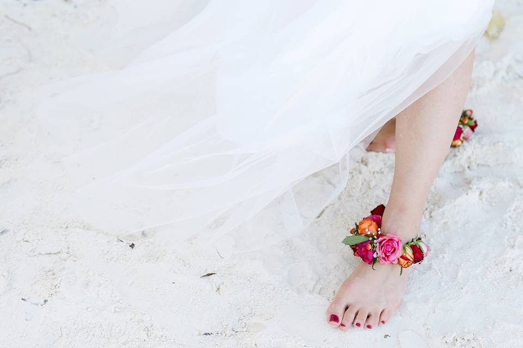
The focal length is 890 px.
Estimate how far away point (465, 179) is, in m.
1.462
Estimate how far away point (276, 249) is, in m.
1.345
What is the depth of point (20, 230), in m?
1.318
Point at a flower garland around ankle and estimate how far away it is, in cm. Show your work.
Pixel: (384, 243)
Endpoints: (350, 231), (424, 258)
Span in pixels = √((424 − 350)² + (258 − 231)²) = 79 px
True span ≈ 11.5 cm
Distance = focal length × true span ÷ span in pixels = 890 × 11.5 ÷ 79 = 129.6 cm
